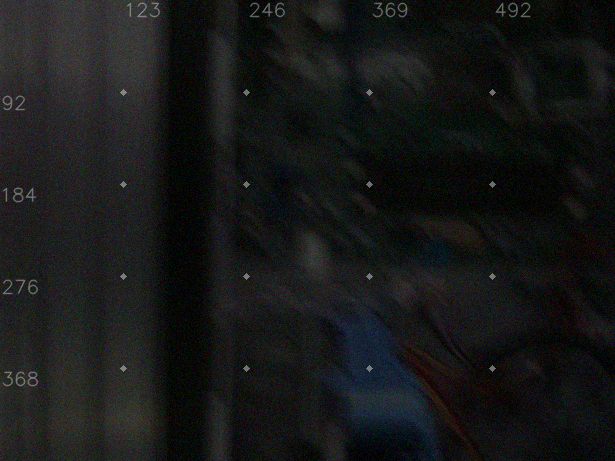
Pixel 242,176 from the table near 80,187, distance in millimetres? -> 117 millimeters
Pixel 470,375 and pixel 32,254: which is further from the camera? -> pixel 32,254
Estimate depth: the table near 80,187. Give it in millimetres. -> 427 millimeters
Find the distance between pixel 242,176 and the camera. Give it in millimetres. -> 406 millimeters
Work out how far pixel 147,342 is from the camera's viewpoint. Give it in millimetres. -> 425 millimeters
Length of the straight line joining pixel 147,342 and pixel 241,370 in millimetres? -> 69 millimeters
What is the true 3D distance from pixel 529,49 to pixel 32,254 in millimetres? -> 370 millimeters
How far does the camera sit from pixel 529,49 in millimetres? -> 398 millimeters
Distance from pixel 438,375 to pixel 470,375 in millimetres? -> 19 millimeters
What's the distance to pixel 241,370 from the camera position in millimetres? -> 424 millimeters
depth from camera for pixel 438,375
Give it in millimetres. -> 351 millimeters
